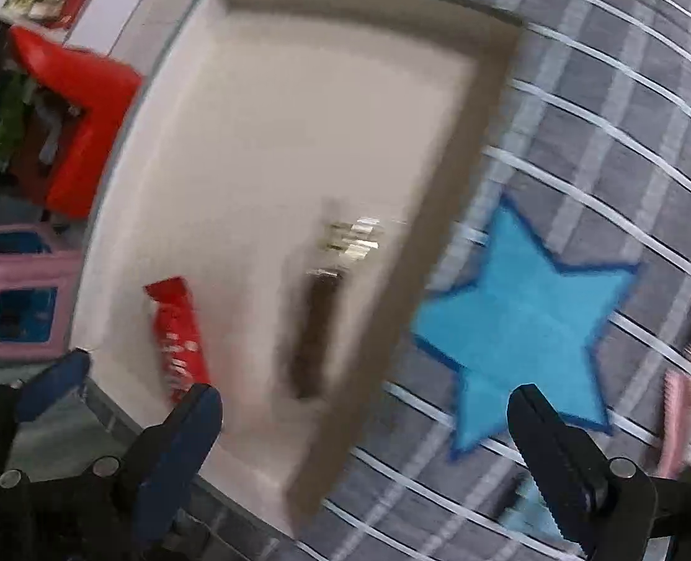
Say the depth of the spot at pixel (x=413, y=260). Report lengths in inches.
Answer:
around 6.9 in
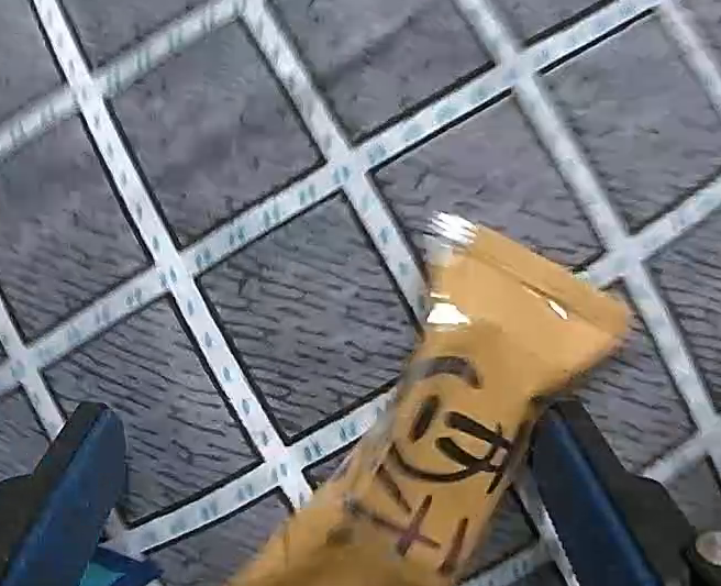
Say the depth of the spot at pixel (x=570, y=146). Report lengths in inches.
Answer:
around 4.7 in
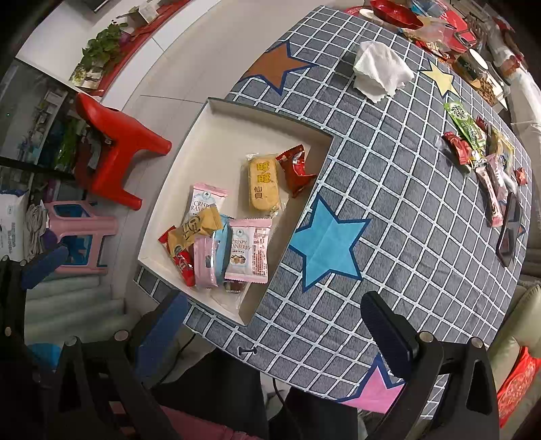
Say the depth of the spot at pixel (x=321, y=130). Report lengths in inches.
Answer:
around 9.8 in
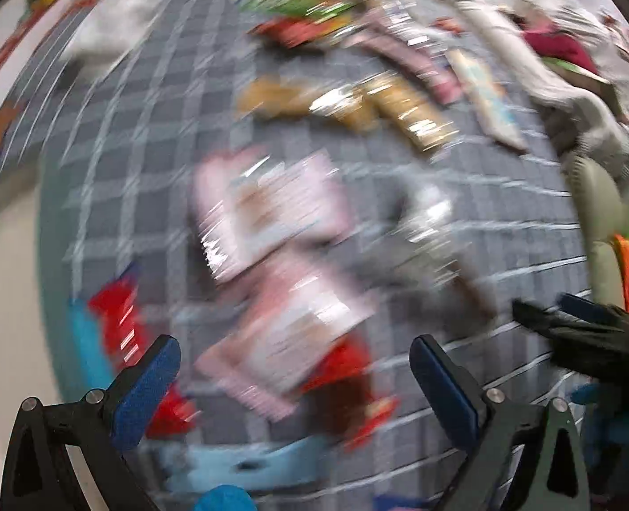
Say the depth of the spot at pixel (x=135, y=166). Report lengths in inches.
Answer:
around 5.6 in
